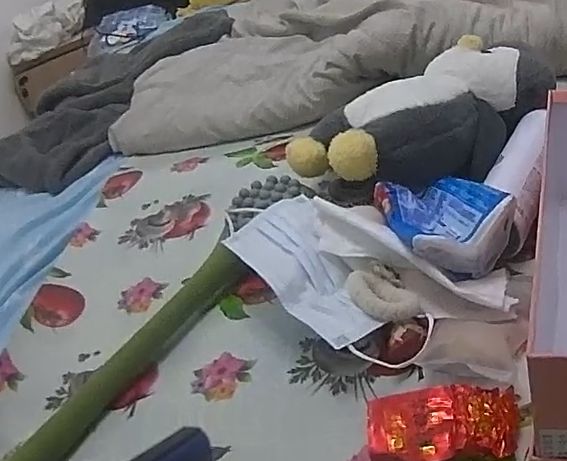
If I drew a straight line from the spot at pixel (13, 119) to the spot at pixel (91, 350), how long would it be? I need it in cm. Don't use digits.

one hundred sixty-seven centimetres

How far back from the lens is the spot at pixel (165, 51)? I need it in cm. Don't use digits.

one hundred twenty-five centimetres

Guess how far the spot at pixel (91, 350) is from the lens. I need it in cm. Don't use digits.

sixty-two centimetres

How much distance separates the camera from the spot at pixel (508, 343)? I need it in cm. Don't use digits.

forty-two centimetres

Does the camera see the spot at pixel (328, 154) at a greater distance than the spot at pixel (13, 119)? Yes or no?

no

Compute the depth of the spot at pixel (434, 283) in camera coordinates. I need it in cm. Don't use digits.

forty-nine centimetres

